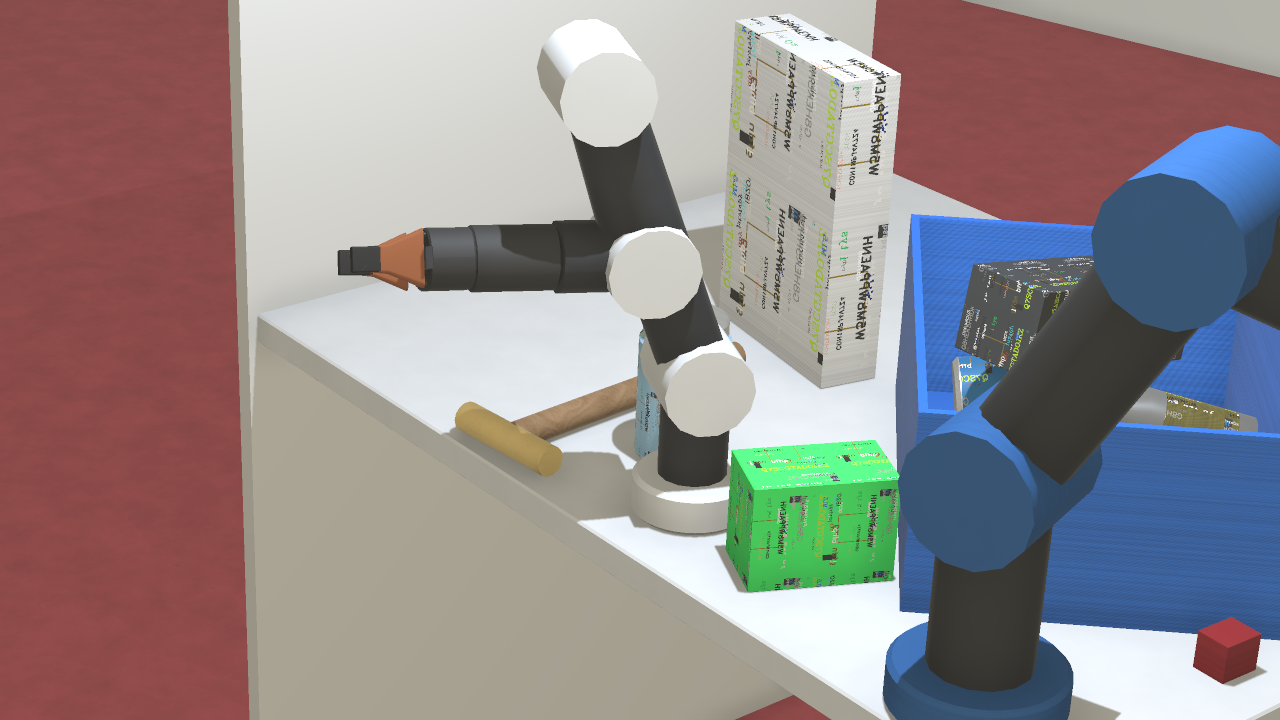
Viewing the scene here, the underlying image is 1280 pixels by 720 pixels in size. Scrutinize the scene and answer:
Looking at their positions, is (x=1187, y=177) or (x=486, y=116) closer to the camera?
(x=1187, y=177)

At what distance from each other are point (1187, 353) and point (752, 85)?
0.459 m

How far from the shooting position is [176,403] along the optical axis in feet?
12.436

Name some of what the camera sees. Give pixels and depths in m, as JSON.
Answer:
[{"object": "box", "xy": [808, 197], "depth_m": 2.259}, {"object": "block", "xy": [1227, 650], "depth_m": 1.855}]

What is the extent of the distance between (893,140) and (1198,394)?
14.19 inches

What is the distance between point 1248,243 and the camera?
60.48 inches

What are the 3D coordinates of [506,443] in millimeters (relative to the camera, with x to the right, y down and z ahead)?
(-112, 70, 2136)

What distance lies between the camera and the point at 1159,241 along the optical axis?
1562mm

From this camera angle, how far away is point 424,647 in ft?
8.840

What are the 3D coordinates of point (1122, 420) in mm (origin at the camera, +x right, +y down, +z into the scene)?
(377, 47, 1986)

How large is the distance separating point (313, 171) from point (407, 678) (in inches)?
23.83

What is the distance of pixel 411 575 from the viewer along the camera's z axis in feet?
8.679

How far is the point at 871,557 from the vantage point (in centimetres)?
197.2

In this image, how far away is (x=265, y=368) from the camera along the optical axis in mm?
2428

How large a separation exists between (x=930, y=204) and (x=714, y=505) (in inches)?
31.32

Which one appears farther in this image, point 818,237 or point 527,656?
point 527,656

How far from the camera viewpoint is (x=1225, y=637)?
1867 mm

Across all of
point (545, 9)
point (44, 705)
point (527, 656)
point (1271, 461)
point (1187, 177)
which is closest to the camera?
point (1187, 177)
